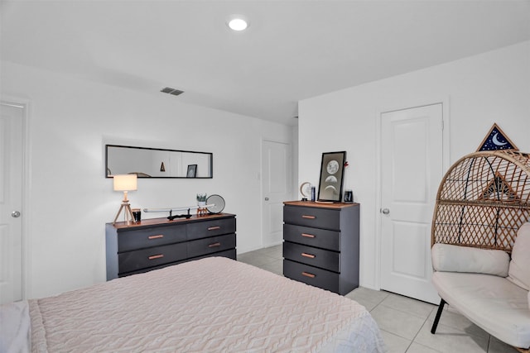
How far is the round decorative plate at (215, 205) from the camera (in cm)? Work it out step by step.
Endpoints: (205, 204), (225, 204)
Actual size ≈ 28.1 cm
Apparent size = 225 − 205 = 20 px
Focal length ≈ 270 px
Depth = focal length × actual size ÷ apparent size = 270 × 28.1 ÷ 20 = 379.4 cm
